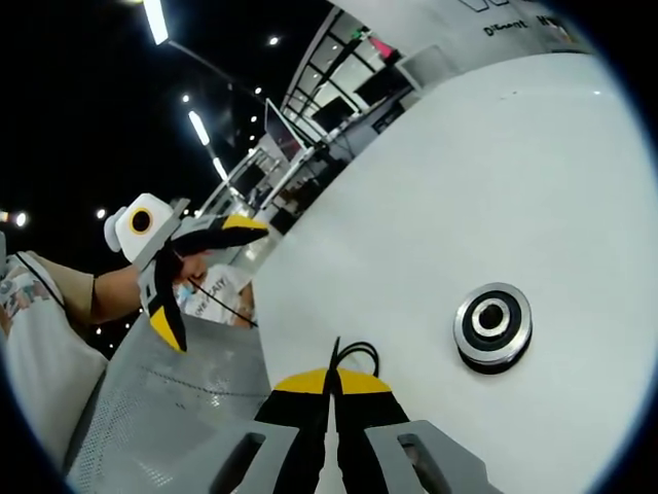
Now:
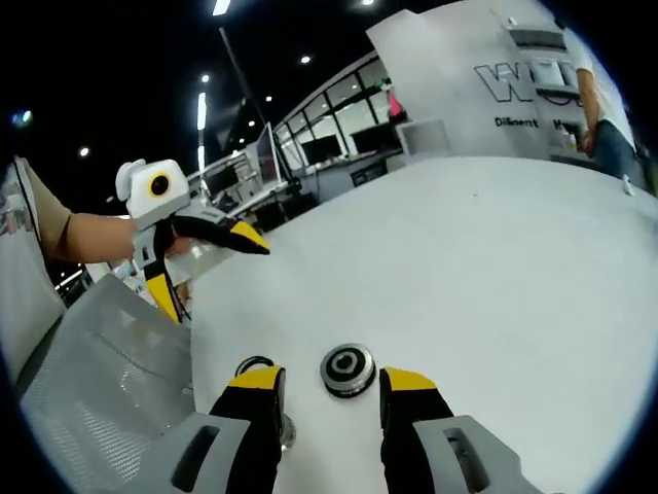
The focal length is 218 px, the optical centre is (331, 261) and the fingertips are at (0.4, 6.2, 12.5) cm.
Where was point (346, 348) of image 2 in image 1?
[488, 293]
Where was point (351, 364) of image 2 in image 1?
[502, 319]
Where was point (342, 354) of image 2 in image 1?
[485, 303]
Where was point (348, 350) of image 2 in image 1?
[491, 296]
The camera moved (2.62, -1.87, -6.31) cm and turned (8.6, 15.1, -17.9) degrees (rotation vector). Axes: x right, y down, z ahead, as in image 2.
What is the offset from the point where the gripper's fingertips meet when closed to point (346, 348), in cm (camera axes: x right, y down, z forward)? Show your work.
Same point in image 1: (488, 293)
Lens distortion: too large to triangulate
Depth: about 16.3 cm
Right of the camera: about 1.2 cm
Down from the camera: about 6.9 cm
Offset = (right, down, depth) - fingertips = (1.2, 6.9, 16.3) - (0.4, 6.2, 12.5) = (0.8, 0.7, 3.8) cm
Between the fingers? no
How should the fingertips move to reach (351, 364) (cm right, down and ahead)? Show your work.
Same point in image 1: (502, 319)
Lens distortion: too large to triangulate
Depth: about 14.9 cm
Right of the camera: about 1.5 cm
Down from the camera: about 7.7 cm
Offset = (right, down, depth) - fingertips = (1.5, 7.7, 14.9) - (0.4, 6.2, 12.5) = (1.1, 1.5, 2.4) cm
Between the fingers? no
